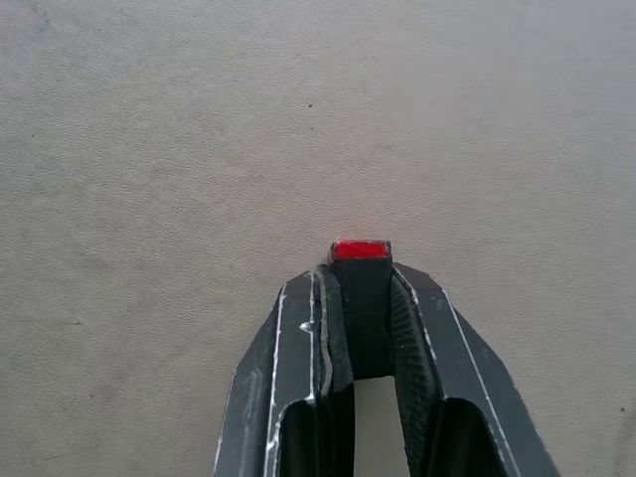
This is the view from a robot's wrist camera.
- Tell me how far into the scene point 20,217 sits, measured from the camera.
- In camera coordinates, point 20,217 has a depth of 97 mm.
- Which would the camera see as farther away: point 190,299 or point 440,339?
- Ranking point 190,299 and point 440,339 by depth, the farther comes out as point 190,299.
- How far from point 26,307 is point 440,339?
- The segment joining point 440,339 and point 26,307 has a length of 96 mm.
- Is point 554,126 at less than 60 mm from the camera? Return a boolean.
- false
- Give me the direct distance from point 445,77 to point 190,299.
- Going straight from point 445,77 to point 190,299 covers 104 mm.
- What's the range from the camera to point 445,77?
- Point 445,77 sits 126 mm from the camera.
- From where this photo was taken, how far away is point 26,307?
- Measured from the camera, point 26,307 is 94 mm away.
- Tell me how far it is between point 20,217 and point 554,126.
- The actual distance between point 20,217 and point 554,126 is close to 161 mm.
